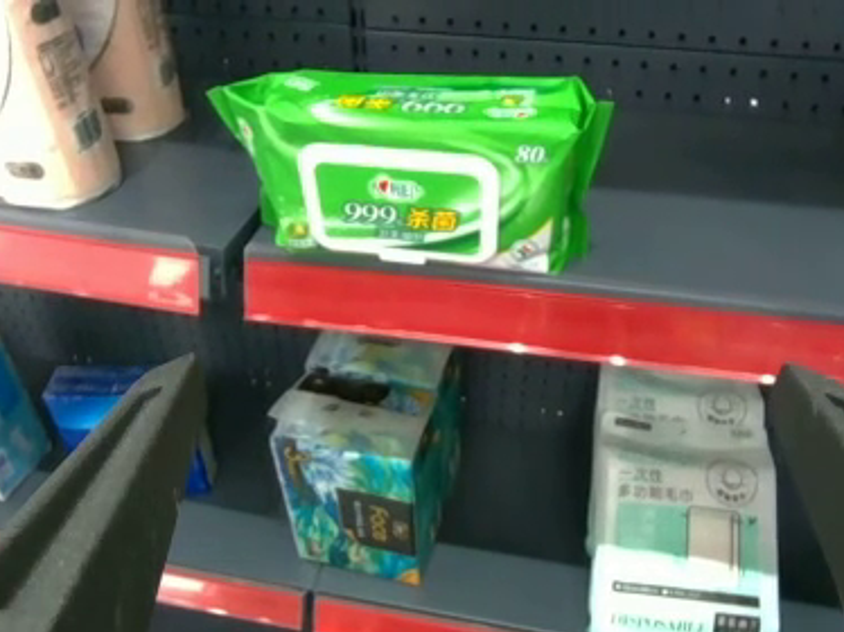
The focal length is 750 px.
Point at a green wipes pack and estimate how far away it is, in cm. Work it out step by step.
Location: (409, 172)
Endpoints: (253, 162), (591, 176)
Span in the image = sqrt((591 - 253)^2 + (176 - 162)^2) = 338 px
Physical span: about 19.5 cm
Distance = focal length * physical span / span in the image = 750 * 19.5 / 338 = 43.3 cm
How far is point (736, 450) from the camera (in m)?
0.749
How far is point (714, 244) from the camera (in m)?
0.481
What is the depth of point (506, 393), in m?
0.871
